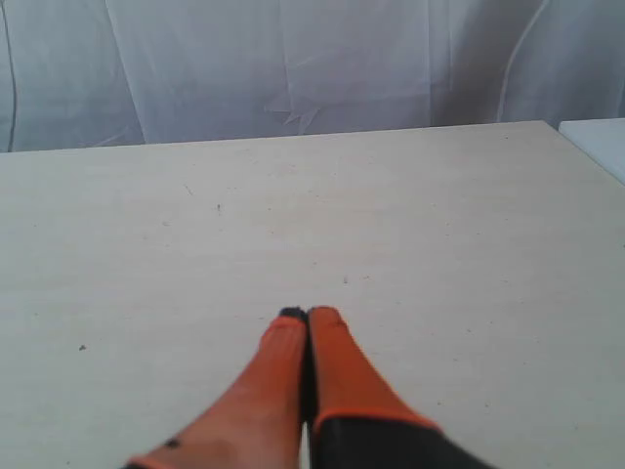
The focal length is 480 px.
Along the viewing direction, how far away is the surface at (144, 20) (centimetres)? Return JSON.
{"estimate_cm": 72.7}

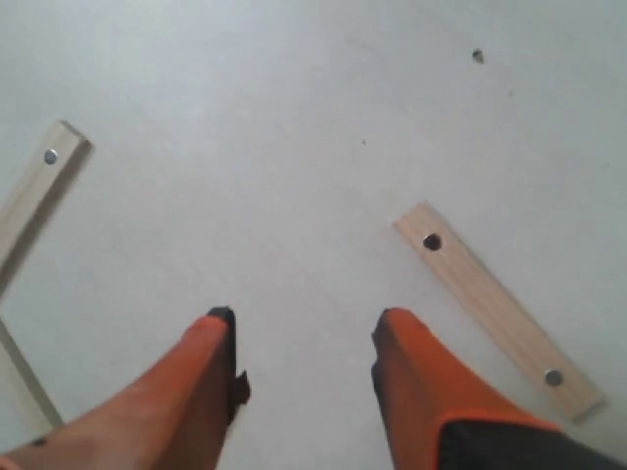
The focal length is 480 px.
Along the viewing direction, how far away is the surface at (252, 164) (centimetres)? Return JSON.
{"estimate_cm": 23.8}

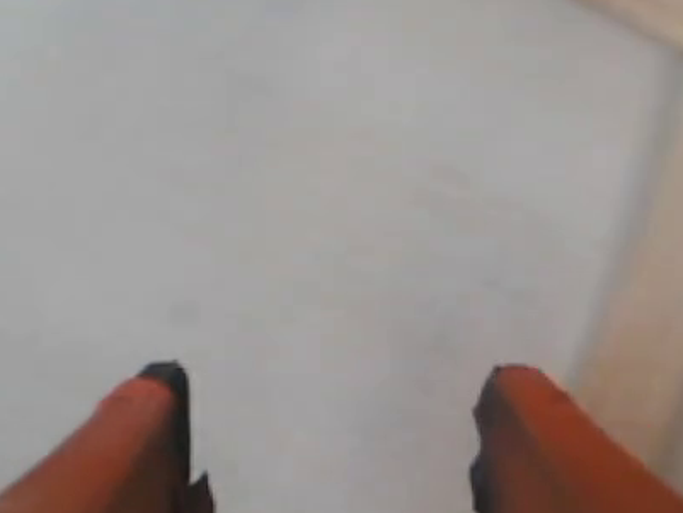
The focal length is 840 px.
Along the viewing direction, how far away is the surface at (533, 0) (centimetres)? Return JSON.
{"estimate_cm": 16.6}

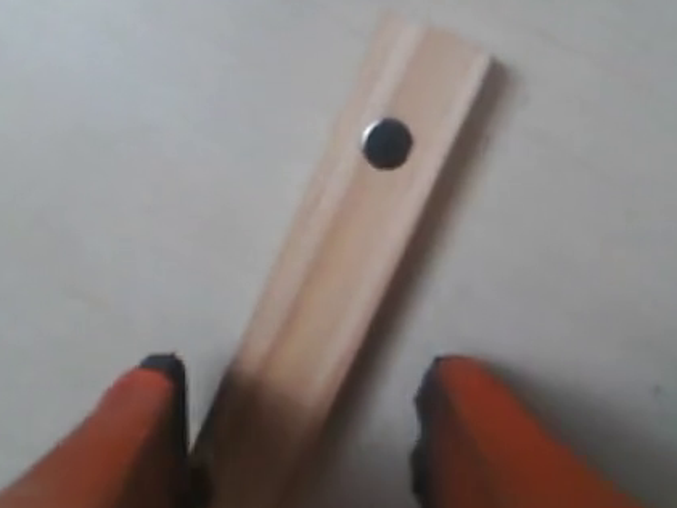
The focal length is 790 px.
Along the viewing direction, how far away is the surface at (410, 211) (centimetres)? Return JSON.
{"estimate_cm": 11.5}

